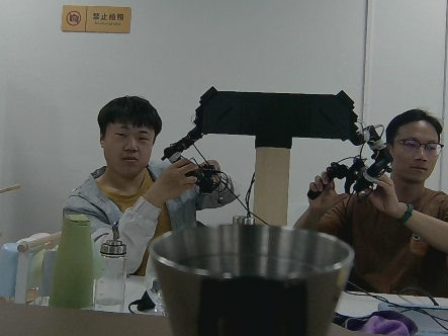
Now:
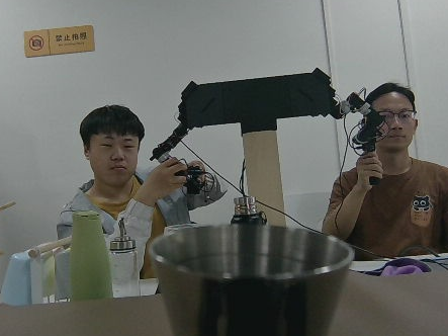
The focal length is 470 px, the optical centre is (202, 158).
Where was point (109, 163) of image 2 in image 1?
[122, 153]
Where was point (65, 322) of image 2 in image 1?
[32, 333]
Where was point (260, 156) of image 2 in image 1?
[270, 173]
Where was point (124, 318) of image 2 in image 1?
out of view
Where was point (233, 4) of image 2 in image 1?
[274, 4]
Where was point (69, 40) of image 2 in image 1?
[106, 20]
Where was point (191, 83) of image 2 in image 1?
[211, 89]
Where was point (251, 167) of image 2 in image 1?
[259, 183]
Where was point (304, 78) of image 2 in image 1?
[327, 99]
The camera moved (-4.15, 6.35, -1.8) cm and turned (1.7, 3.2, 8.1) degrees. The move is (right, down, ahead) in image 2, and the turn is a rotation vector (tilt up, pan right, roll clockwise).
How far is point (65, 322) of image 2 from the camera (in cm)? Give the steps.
Same point in image 1: (32, 333)
Lens distortion: small
Corrected for the turn = (32, 333) rotated by (-1.7, -3.2, -8.1) degrees = (28, 378)
Shift in y = 378 - 322 = 56 px
Pixels from centre = 378 - 158 = 220 px
Depth = (focal length * move down - pixels from centre * move ahead) / shift = (470 * 6.35 - 220 * (-1.8)) / 56 = (2984.5 - (-396)) / 56 = 3380.5 / 56 = 60.4 cm
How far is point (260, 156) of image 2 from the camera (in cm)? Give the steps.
Same point in image 1: (270, 173)
Lens distortion: small
Corrected for the turn = (270, 173) rotated by (-1.7, -3.2, -8.1) degrees = (246, 179)
Shift in y = 179 - 156 = 23 px
Pixels from centre = 179 - 158 = 21 px
Depth = (focal length * move down - pixels from centre * move ahead) / shift = (470 * 6.35 - 21 * (-1.8)) / 23 = (2984.5 - (-37.8)) / 23 = 3022.3 / 23 = 131.4 cm
